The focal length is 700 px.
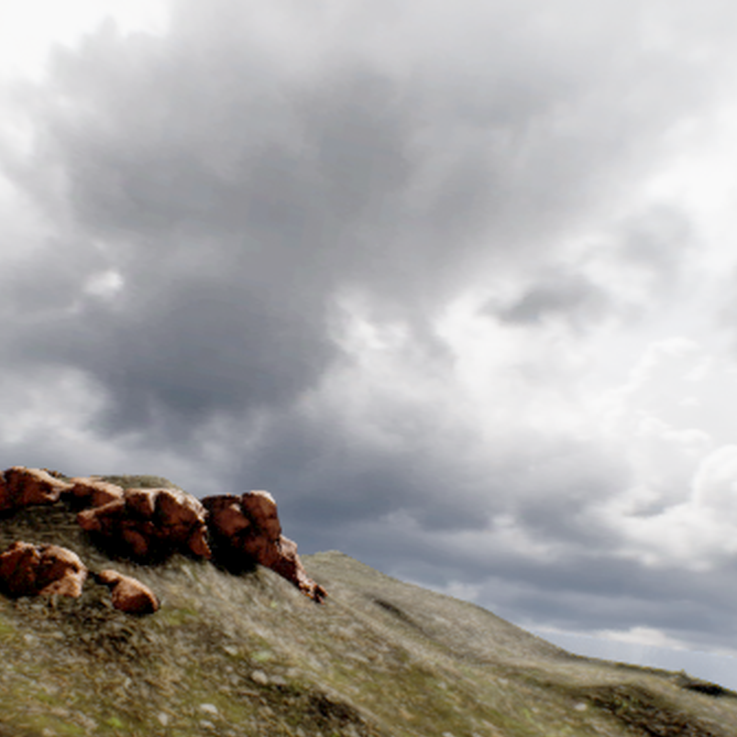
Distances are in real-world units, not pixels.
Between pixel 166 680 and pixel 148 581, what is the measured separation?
12040 millimetres

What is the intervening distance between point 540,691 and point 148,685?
4097 cm

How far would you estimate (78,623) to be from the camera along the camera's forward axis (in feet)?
146

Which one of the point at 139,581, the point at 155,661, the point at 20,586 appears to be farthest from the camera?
the point at 139,581

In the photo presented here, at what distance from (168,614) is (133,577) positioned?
548cm

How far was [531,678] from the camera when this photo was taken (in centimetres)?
7001

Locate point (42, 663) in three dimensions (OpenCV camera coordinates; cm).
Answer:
(-1972, 1800, 3940)

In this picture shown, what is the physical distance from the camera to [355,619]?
2561 inches

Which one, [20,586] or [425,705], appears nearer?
[20,586]

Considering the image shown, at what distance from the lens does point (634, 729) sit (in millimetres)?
60488

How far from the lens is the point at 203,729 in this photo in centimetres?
3861

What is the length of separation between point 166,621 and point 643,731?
4260cm

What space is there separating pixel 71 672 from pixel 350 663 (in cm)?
2339

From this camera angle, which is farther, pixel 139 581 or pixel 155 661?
pixel 139 581

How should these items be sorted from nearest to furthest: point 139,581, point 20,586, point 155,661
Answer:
point 155,661 < point 20,586 < point 139,581

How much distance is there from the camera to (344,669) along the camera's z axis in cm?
5335

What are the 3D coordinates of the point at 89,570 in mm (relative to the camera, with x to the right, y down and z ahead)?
(-21276, 15639, 50437)

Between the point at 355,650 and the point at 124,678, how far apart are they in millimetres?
23007

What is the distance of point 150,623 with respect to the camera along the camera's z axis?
46651mm

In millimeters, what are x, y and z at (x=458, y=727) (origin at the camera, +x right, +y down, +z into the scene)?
(6560, 27033, 50438)

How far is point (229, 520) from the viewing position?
67.2 metres

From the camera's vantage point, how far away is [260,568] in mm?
64733
